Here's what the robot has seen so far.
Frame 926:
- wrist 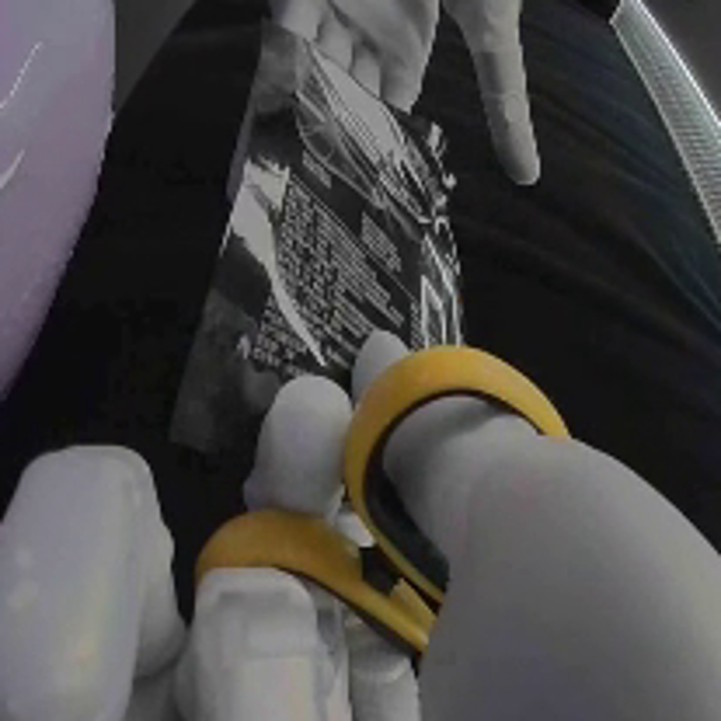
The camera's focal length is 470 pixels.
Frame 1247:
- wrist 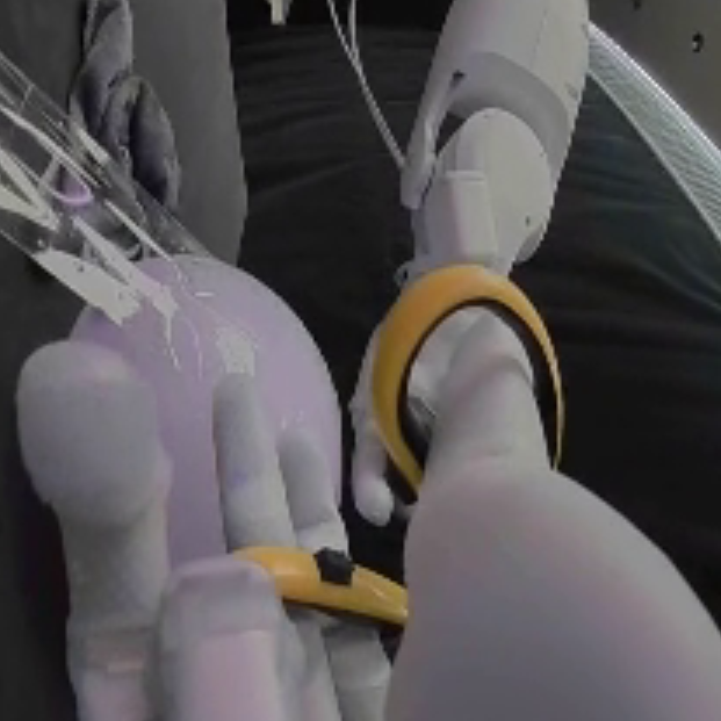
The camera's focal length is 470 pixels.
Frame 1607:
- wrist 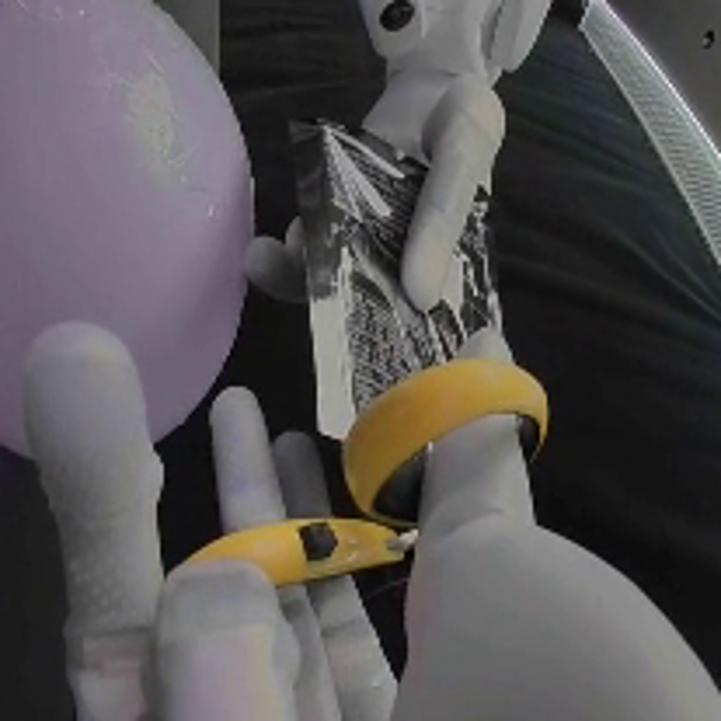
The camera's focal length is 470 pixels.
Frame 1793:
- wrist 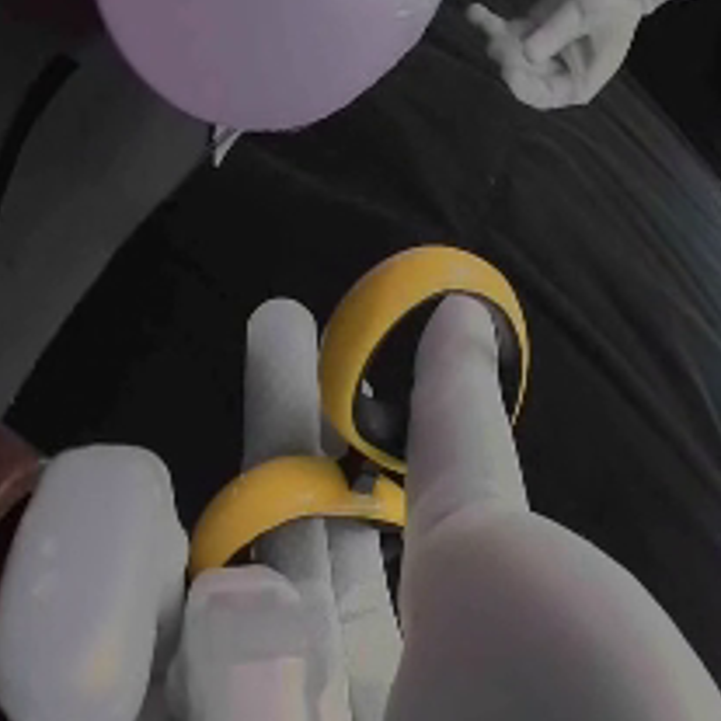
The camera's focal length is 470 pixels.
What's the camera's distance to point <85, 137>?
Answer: Roughly 261 mm.
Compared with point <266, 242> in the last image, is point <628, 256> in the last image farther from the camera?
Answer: Yes.
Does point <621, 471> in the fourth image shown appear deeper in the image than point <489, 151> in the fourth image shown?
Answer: No.
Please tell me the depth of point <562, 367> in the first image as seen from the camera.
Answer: Roughly 895 mm.
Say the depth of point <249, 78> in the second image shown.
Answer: Roughly 2034 mm.
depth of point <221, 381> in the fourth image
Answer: Roughly 663 mm.
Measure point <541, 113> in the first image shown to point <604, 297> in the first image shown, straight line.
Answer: Roughly 614 mm.
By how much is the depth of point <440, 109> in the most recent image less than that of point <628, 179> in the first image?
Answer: 191 mm.
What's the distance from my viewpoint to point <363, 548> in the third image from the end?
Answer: Roughly 751 mm.
